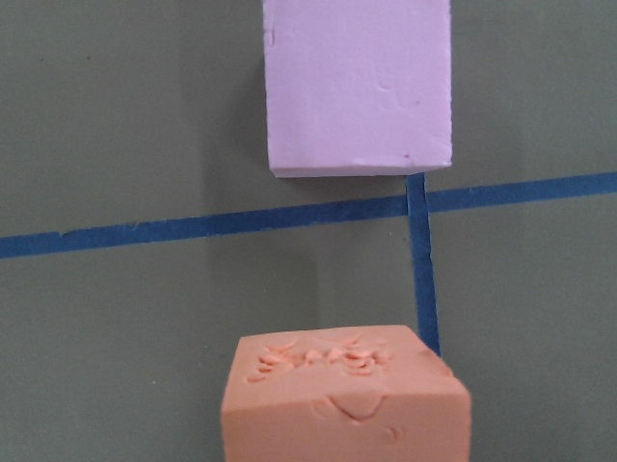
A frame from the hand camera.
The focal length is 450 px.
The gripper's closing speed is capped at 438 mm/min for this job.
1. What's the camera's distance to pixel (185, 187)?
~206mm
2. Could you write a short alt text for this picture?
A lilac block and a salmon-orange block on a grey surface marked with blue strips.
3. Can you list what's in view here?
Lilac block, salmon-orange block, blue tape-like strips, grey surface
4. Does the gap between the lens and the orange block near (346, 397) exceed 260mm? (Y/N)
N
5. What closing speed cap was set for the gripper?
438 mm/min
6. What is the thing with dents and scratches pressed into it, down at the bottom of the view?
It is a salmon-orange block.
